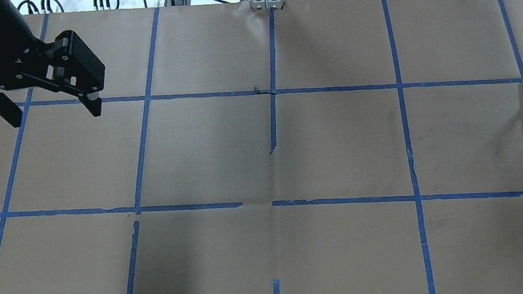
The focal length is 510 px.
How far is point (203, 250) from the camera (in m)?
0.859
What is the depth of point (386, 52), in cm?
100.1
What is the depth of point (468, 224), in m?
0.851
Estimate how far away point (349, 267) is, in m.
0.829
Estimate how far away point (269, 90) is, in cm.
98.4
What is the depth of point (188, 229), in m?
0.871
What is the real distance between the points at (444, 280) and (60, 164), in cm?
70.7
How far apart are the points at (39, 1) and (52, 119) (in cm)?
38.6
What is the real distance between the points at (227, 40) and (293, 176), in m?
0.343
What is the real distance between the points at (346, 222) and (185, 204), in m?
0.283
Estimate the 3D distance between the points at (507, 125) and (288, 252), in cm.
46.8
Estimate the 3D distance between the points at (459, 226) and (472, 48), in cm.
38.4
